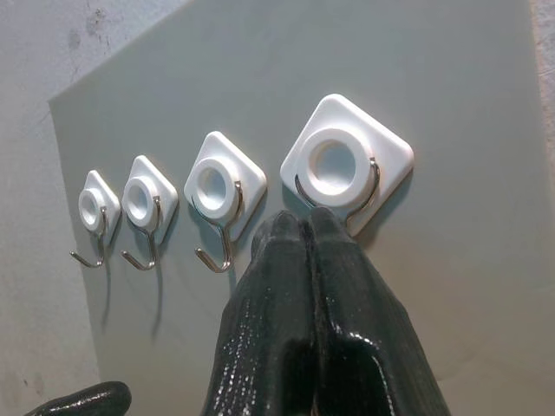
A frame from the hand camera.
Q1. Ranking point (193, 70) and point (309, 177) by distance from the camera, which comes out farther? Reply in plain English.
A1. I think point (193, 70).

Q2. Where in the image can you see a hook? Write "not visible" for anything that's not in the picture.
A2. (347, 165)

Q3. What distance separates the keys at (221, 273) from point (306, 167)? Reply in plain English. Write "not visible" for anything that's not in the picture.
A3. not visible

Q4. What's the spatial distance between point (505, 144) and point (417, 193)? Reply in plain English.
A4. My estimate is 2.8 cm.

